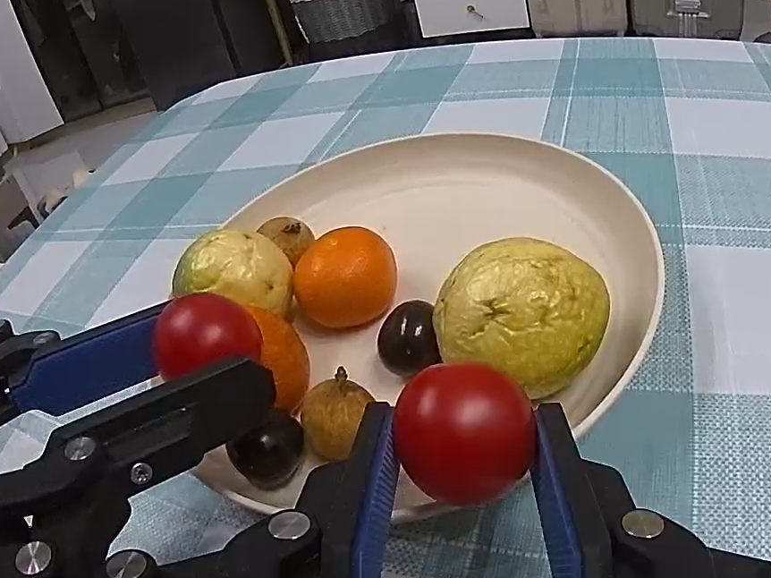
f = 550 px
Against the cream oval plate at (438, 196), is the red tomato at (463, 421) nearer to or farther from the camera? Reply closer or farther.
closer

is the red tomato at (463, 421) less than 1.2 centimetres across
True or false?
False.

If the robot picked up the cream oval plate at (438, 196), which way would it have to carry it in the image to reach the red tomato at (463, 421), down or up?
down

